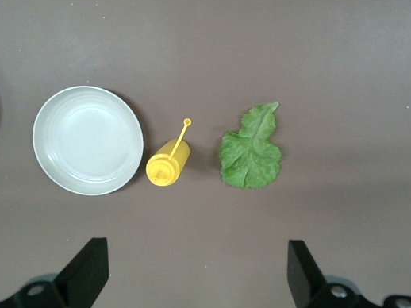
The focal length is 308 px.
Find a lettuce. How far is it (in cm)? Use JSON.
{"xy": [252, 148], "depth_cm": 55.1}
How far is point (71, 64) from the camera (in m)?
0.548
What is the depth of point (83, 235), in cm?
59.9
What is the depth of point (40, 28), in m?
0.539
